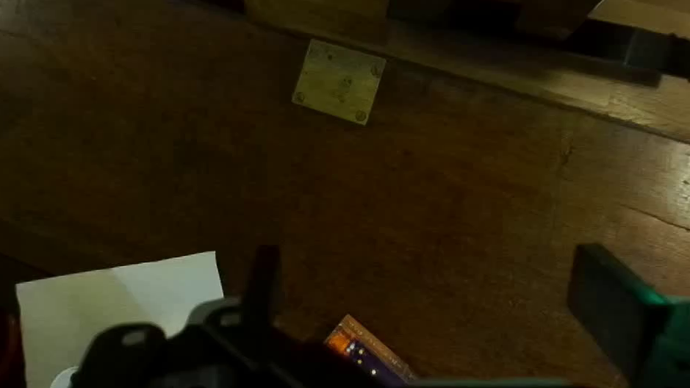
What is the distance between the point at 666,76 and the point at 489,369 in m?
1.009

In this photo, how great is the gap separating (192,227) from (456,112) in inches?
12.37

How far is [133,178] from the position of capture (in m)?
0.617

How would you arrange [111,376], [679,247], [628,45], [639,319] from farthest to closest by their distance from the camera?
[628,45], [679,247], [639,319], [111,376]

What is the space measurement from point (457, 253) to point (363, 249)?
0.096 metres

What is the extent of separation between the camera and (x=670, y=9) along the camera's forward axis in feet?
4.053

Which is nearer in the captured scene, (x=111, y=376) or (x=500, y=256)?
(x=111, y=376)

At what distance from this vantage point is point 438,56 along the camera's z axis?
4.400ft

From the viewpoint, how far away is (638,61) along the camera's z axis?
48.15 inches

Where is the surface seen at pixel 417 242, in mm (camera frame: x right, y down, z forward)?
(74, 50, 557)

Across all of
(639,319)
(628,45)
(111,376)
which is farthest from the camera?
(628,45)

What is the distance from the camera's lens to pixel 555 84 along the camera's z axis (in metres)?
1.287

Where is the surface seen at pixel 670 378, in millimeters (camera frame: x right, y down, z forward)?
(54, 31, 91)

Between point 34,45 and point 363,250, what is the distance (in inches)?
18.11

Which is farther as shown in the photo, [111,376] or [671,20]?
[671,20]

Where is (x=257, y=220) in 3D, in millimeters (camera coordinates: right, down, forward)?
(-96, 29, 590)

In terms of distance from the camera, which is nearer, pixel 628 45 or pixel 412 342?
pixel 412 342

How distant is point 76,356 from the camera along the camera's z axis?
1.998 feet

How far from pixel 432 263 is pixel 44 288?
45.1 cm

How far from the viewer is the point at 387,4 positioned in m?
1.363

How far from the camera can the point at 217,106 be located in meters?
0.594

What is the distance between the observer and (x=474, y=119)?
54.6 cm

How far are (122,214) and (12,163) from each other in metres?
0.161
